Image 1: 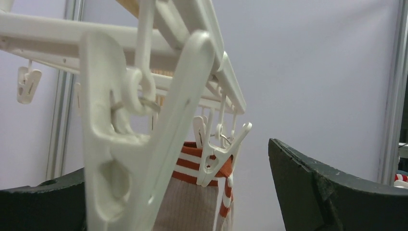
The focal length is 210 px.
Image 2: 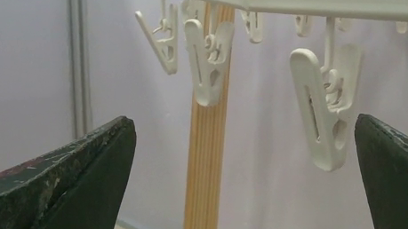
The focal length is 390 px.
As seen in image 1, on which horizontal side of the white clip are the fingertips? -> right
